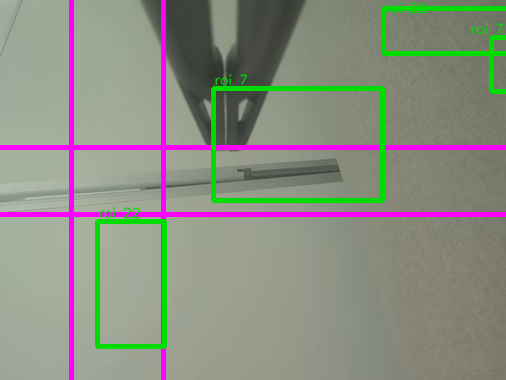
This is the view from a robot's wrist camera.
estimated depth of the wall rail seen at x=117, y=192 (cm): 77.1
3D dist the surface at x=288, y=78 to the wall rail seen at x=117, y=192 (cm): 57.9
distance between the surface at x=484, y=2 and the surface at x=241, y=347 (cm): 63.6
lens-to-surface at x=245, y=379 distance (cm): 61.9
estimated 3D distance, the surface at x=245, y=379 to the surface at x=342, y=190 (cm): 45.4
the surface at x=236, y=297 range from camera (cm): 67.9
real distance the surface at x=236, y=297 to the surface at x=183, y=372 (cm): 16.8
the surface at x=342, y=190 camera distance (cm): 79.5
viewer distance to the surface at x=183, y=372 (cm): 61.7
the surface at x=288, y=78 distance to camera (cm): 93.6
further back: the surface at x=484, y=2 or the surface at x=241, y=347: surface at x=241, y=347
